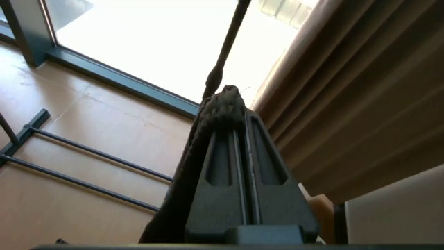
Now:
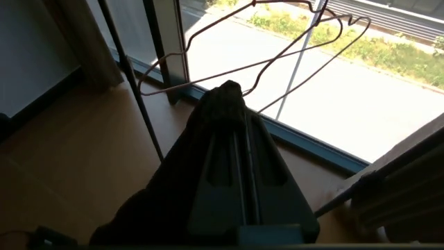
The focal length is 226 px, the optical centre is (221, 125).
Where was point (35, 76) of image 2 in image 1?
out of view
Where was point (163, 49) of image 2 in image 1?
out of view
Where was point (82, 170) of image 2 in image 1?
out of view
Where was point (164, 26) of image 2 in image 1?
out of view
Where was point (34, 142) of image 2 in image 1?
out of view
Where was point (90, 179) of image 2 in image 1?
out of view
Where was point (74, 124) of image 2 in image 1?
out of view
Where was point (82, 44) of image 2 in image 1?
out of view
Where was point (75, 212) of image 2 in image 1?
out of view
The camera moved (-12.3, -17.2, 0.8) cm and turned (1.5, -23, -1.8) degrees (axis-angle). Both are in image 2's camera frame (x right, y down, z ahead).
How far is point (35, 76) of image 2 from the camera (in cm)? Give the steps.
Same point in image 1: out of view, so can't triangulate
Depth: about 155.4 cm
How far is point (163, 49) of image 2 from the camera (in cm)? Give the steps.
Same point in image 1: out of view, so can't triangulate
Depth: about 134.8 cm
